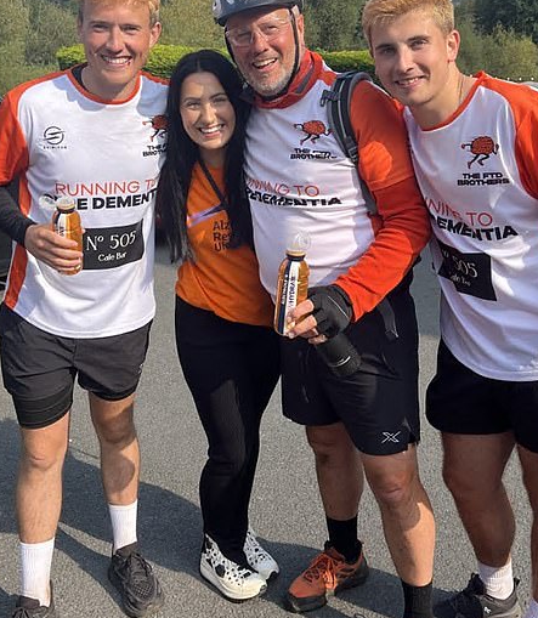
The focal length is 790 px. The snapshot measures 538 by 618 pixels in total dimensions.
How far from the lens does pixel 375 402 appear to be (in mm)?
2497

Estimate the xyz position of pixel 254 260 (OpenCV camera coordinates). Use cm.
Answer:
(-5, -17, 278)

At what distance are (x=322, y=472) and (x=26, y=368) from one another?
44.9 inches

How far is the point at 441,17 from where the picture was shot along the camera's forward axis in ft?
7.55

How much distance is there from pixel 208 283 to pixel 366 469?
851 millimetres

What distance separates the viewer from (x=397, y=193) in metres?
2.41

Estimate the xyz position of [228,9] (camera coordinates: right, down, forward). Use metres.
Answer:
(-0.13, -0.95, 2.50)

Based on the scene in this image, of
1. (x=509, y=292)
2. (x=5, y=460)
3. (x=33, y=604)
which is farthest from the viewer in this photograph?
(x=5, y=460)

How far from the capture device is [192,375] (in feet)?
9.57

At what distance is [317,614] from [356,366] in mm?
1075

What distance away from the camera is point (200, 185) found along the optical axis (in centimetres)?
278

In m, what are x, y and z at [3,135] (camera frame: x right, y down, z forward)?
(-0.89, -0.58, 2.63)

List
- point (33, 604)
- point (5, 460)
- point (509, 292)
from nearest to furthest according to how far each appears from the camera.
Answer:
point (509, 292) → point (33, 604) → point (5, 460)

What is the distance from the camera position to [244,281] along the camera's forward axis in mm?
2796

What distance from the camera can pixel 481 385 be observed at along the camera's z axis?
2501 millimetres

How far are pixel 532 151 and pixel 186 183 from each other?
119 cm

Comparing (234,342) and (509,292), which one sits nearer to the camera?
(509,292)

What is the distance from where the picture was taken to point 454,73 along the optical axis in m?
2.32

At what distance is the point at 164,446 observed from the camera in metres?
4.29

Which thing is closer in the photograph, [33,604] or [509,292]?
[509,292]

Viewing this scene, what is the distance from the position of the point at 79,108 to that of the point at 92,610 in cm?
182

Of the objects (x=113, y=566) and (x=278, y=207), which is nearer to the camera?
(x=278, y=207)

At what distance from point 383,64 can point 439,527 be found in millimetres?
2067
